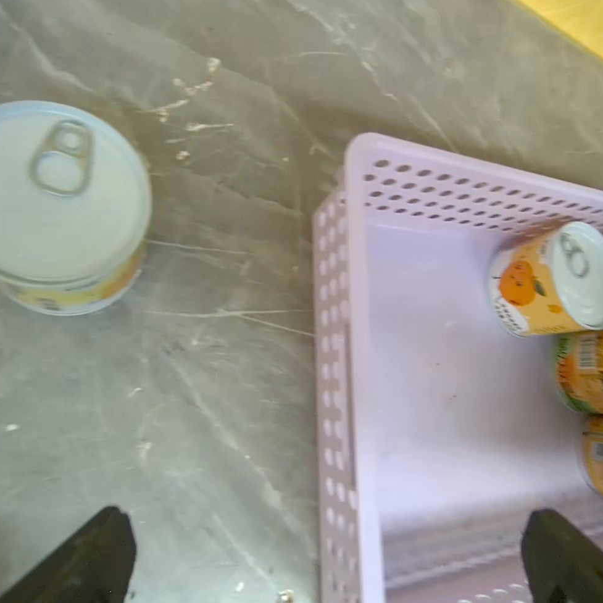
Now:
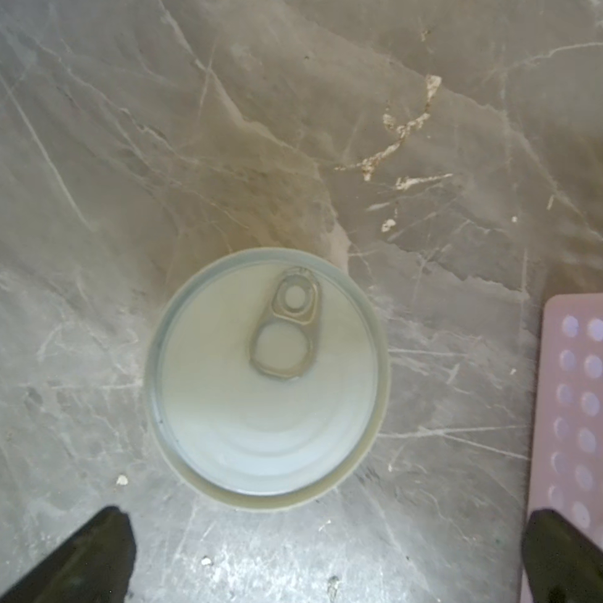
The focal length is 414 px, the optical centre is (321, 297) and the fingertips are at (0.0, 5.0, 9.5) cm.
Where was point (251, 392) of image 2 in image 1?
[33, 201]
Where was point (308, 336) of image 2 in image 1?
[83, 169]
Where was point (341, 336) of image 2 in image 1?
[111, 173]
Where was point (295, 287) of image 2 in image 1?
[70, 134]
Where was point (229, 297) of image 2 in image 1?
[11, 134]
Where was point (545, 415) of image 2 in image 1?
[316, 291]
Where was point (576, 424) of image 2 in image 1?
[326, 280]
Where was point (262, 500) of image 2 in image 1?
[48, 285]
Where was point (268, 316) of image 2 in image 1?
[47, 150]
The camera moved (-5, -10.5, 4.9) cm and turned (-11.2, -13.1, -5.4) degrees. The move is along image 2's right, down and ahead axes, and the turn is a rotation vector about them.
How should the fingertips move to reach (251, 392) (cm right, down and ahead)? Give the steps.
In image 1: (33, 201)
Lens distortion: small
Without the rotation = (33, 201) rotated by (11.2, 13.1, 5.4) degrees = (155, 106)
Shift in y = 106 - 392 = -286 px
Pixels from centre = 106 - 297 = -191 px
Depth = (focal length * move down - pixels from centre * move ahead) / shift = (414 * (-10.5) - (-191) * 4.9) / (-286) = (-4347 - (-935.9)) / (-286) = -3411.1 / (-286) = 11.9 cm
Right of the camera = (x - centre x) * depth / focal length = (251 - 321) * 11.9 / 414 = -2.0 cm
Down from the camera = (y - centre y) * depth / focal length = (392 - 297) * 11.9 / 414 = 2.7 cm
From the fingertips = (right, down, depth) - fingertips = (-2.0, 2.7, 11.9) - (0.0, 5.0, 9.5) = (-2.0, -2.3, 2.4) cm
Would closing now pinch that exact spot? no
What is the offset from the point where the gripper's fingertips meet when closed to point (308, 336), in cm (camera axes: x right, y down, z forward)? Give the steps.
In image 1: (83, 169)
Lens distortion: small
Without the rotation = (83, 169) rotated by (11.2, 13.1, 5.4) degrees = (198, 73)
Shift in y = 73 - 336 = -263 px
Pixels from centre = 73 - 297 = -224 px
Depth = (focal length * move down - pixels from centre * move ahead) / shift = (414 * (-10.5) - (-224) * 4.9) / (-263) = (-4347 - (-1097.6)) / (-263) = -3249.4 / (-263) = 12.4 cm
Right of the camera = (x - centre x) * depth / focal length = (308 - 321) * 12.4 / 414 = -0.4 cm
Down from the camera = (y - centre y) * depth / focal length = (336 - 297) * 12.4 / 414 = 1.2 cm
From the fingertips = (right, down, depth) - fingertips = (-0.4, 1.2, 12.4) - (0.0, 5.0, 9.5) = (-0.4, -3.8, 2.9) cm
Would closing now pinch that exact spot? no
